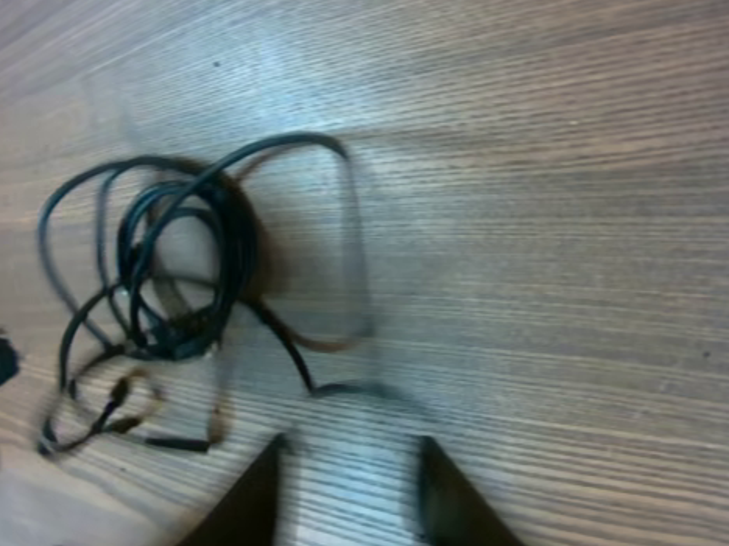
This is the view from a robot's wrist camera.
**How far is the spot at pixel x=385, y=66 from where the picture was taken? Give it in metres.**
0.243 metres.

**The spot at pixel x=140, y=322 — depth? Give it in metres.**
0.364 metres.

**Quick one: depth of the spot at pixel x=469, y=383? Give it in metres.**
0.259 metres.

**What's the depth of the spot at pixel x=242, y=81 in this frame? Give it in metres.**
0.285 metres.

